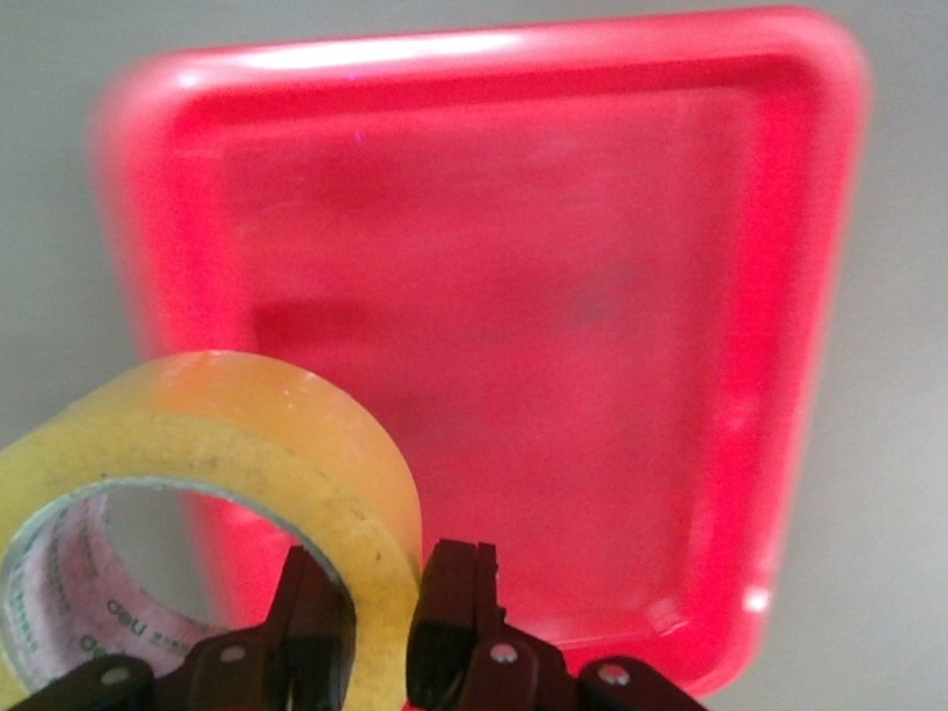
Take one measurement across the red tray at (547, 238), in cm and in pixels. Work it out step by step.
Actual size ≈ 28.6 cm
Edge pixels: (114, 229), (812, 363)
Size in pixels = √((812 − 114)² + (363 − 229)²) = 711 px
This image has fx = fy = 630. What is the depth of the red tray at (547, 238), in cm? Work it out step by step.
Distance = focal length × actual size ÷ size in pixels = 630 × 28.6 ÷ 711 = 25.3 cm
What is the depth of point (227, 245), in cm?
24.5
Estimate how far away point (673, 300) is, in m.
0.271
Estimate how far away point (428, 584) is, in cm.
12.6
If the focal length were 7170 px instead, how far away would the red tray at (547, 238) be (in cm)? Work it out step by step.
Distance = focal length × actual size ÷ size in pixels = 7170 × 28.6 ÷ 711 = 288.4 cm
